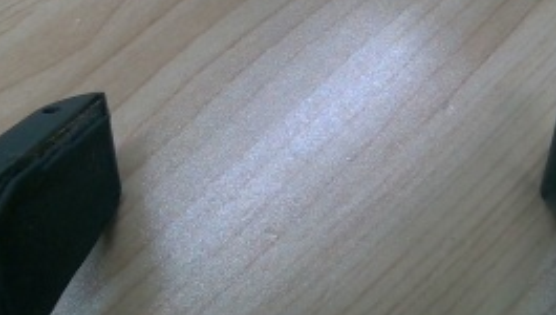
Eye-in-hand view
(1) What's the depth of the point at 183,127 in this frame?
A: 10 centimetres B: 20 centimetres
Solution: A: 10 centimetres
(2) What's the distance to the point at 395,206 from the camera position?
A: 5 centimetres B: 1 centimetre C: 3 centimetres D: 10 centimetres
Solution: D: 10 centimetres
(3) What's the distance from my viewpoint to the point at 296,221?
A: 10 centimetres B: 17 centimetres
Solution: A: 10 centimetres
(4) Depth reading at the point at 473,213?
A: 10 centimetres B: 6 centimetres
Solution: A: 10 centimetres
